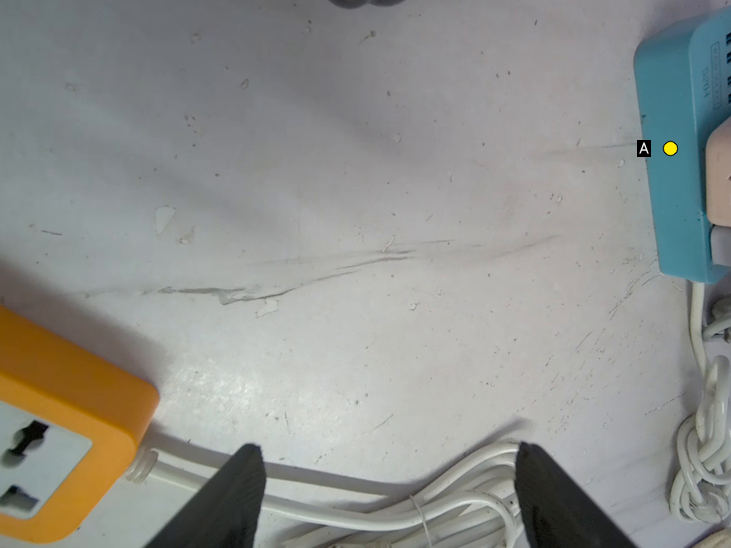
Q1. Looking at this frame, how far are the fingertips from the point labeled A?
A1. 24.2 centimeters.

